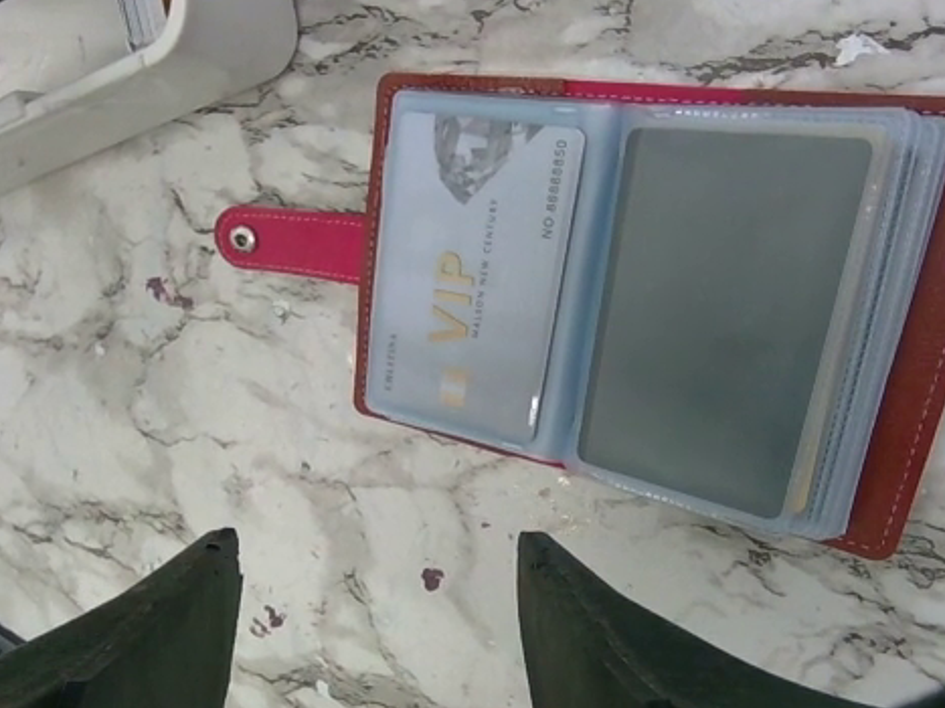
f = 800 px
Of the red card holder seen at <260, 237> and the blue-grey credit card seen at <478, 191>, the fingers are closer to the blue-grey credit card.
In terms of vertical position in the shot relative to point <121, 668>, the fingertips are further up.
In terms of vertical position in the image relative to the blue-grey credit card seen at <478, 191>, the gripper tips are further down.
